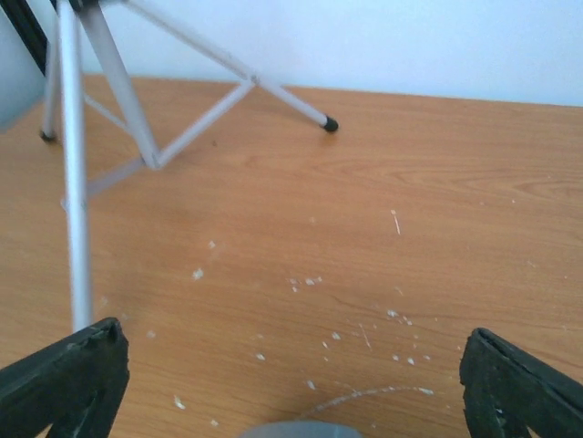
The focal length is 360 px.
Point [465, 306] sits 32cm from the camera.
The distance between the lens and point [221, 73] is 63cm.
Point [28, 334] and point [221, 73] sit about 49cm from each other.
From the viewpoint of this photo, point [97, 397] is 8cm away.
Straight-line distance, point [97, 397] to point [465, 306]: 32cm.
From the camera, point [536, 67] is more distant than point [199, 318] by 17cm.
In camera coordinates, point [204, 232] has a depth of 40cm.
